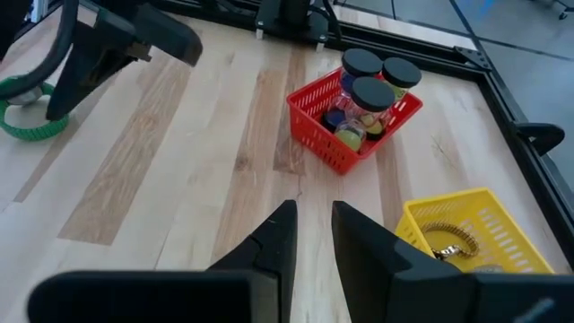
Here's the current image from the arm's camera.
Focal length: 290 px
The range from the camera to point (458, 161) is 41 cm.
The range from the camera to point (459, 33) is 286 cm.
The range from the camera to point (387, 78) is 33 cm.
